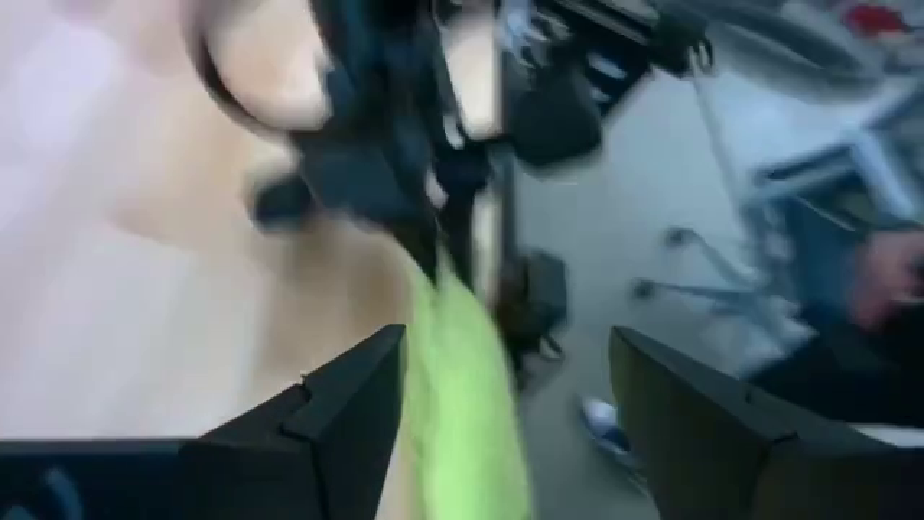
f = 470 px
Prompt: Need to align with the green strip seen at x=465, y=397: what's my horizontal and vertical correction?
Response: 1.1 cm left, 10.2 cm down

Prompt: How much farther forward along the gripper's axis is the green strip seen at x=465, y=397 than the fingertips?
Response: 12.2 cm

